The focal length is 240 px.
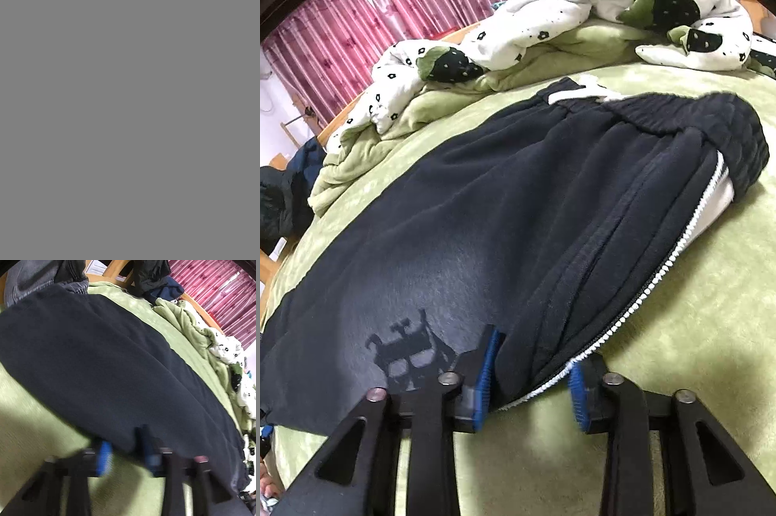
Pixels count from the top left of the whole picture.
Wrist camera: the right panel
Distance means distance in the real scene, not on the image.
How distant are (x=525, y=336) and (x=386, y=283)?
0.13m

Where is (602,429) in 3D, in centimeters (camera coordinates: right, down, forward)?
(2.7, 5.6, 6.3)

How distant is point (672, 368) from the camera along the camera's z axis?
85 millimetres

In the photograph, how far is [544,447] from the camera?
0.09 meters

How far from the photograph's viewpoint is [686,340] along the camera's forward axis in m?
0.09

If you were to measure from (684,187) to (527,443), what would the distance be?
0.465 feet

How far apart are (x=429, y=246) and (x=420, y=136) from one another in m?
0.50

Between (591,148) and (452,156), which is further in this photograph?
(452,156)

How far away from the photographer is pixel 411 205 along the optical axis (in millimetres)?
259

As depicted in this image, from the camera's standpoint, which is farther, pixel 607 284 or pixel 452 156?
pixel 452 156

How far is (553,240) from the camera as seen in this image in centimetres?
13.2

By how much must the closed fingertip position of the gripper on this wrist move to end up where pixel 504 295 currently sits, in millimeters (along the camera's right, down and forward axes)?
(-15, -22, 7)

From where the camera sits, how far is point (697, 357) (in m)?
0.08

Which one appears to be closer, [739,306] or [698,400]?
[698,400]

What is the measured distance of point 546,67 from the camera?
0.44m

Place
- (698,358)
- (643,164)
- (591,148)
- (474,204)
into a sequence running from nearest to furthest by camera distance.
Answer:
(698,358) < (643,164) < (591,148) < (474,204)

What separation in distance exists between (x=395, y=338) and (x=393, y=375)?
2.5cm

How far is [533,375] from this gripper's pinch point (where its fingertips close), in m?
0.03

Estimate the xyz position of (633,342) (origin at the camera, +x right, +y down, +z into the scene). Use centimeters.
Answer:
(5.3, 3.9, 10.0)

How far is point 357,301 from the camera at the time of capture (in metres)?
0.18

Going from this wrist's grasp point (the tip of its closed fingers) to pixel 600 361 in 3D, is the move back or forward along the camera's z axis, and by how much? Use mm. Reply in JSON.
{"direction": "back", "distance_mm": 39}

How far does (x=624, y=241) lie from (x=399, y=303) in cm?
14.7

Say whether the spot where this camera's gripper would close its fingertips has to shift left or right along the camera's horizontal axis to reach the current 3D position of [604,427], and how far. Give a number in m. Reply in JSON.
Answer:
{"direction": "right", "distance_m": 0.020}

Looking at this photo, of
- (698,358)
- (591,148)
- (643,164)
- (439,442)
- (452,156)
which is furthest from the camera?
(452,156)

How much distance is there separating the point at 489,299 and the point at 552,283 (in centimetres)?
4.6

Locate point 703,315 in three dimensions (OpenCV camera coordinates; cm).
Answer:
(8.8, 2.6, 9.0)

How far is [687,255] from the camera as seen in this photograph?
110 millimetres
